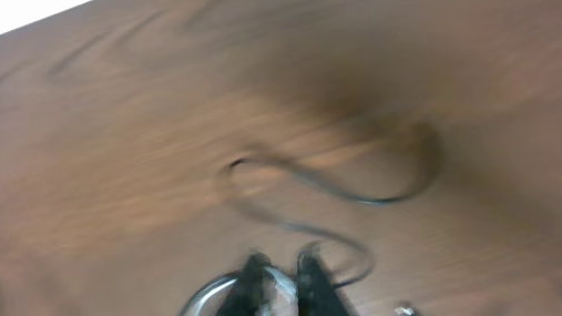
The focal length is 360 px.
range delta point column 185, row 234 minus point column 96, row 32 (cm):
-9
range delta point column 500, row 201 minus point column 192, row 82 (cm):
-8
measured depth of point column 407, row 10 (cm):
46
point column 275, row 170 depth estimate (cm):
42
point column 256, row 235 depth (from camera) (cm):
40
